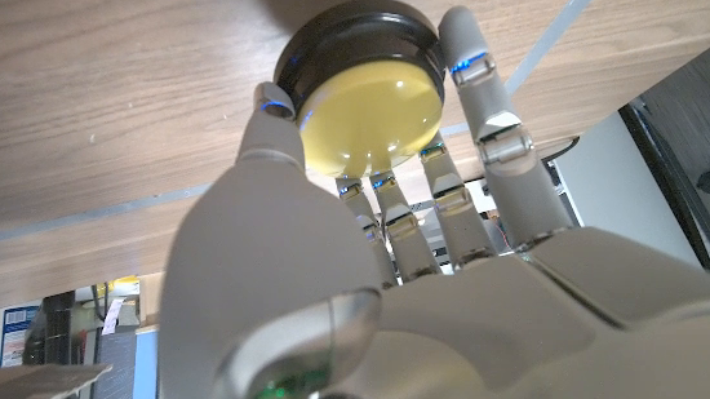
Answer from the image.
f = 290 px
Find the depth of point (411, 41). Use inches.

That's 4.5 inches.

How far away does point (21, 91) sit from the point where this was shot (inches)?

5.5 inches, roughly.

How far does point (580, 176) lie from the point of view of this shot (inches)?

55.1 inches, roughly.

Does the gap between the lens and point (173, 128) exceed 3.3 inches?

Yes

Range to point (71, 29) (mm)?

About 121 millimeters.

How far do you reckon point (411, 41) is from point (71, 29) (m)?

It's about 0.145 meters.

